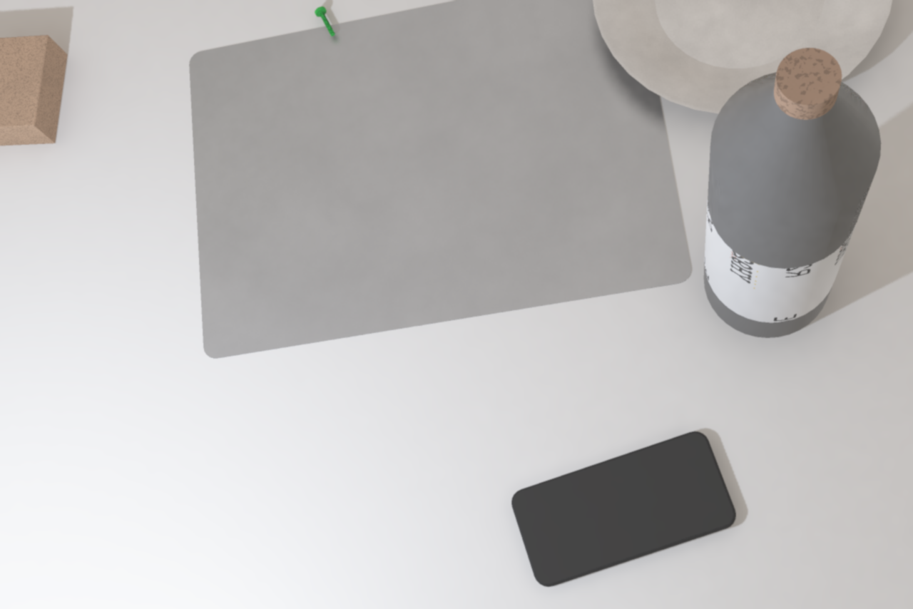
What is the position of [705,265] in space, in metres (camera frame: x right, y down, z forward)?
(0.169, -0.026, 0.821)

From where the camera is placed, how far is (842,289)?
85.3 centimetres

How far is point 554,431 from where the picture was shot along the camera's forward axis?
86.0 cm

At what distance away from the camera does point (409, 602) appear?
2.767 feet

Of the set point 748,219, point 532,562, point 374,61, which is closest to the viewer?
point 748,219

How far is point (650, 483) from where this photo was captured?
2.721 feet

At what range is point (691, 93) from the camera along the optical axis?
0.90 metres

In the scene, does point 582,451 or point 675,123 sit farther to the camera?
point 675,123

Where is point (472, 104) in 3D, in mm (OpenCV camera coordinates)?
(13, -156, 945)

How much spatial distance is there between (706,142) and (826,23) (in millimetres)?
127

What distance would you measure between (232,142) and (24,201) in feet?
0.59

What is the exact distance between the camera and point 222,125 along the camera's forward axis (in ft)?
3.21

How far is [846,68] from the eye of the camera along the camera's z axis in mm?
874

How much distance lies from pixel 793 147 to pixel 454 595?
1.326 feet

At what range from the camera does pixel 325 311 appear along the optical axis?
916mm

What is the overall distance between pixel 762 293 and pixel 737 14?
27.1cm

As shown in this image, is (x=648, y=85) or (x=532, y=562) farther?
(x=648, y=85)
